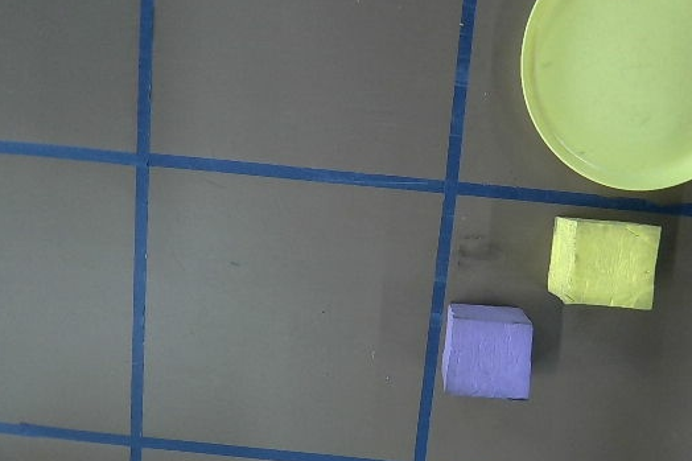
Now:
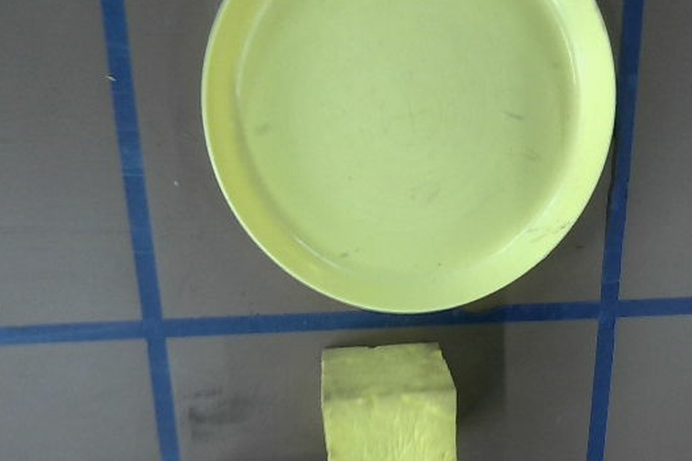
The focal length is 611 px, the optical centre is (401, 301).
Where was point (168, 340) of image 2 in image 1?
[458, 196]
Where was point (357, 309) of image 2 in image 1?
[585, 190]
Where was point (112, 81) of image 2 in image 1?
[462, 26]
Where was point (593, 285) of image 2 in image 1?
out of view
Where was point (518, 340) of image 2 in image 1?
[687, 229]
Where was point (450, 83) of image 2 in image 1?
[667, 50]
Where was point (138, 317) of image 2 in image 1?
[442, 178]
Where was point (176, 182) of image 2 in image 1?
[485, 93]
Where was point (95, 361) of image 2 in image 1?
[409, 204]
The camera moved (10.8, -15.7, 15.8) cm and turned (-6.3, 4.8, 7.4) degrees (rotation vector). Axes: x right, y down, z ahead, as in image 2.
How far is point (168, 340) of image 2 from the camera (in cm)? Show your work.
In image 1: (458, 196)
Lens distortion: small
With the camera's turn undone = (458, 196) rotated by (6.3, -4.8, -7.4) degrees = (389, 122)
Shift in x = 389 - 168 = 221 px
Pixels from centre = 389 - 401 = -12 px
Depth = (focal length · move right - pixels from centre · move ahead) / shift = (611 · 10.8 - (-12) · 15.8) / 221 = (6598.8 - (-189.6)) / 221 = 6788.4 / 221 = 30.7 cm
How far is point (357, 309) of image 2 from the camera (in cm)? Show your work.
In image 1: (585, 190)
Lens distortion: small
With the camera's turn undone = (585, 190) rotated by (6.3, -4.8, -7.4) degrees = (515, 102)
Shift in y = 102 - 309 = -207 px
Pixels from centre = 102 - 301 = -199 px
Depth = (focal length · move down - pixels from centre · move ahead) / shift = (611 · (-15.7) - (-199) · 15.8) / (-207) = (-9592.7 - (-3144.2)) / (-207) = -6448.5 / (-207) = 31.2 cm
